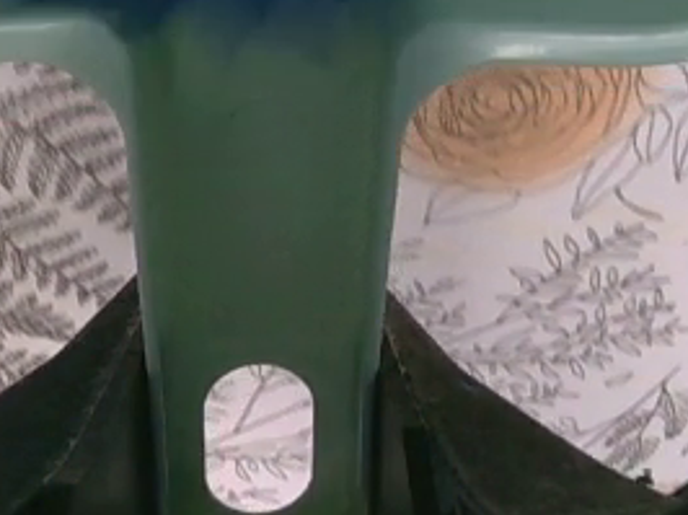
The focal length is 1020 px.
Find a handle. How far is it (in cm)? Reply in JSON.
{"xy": [259, 141], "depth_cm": 10.1}
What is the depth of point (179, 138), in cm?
10.0
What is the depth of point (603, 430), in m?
0.219
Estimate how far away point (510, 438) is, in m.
0.087
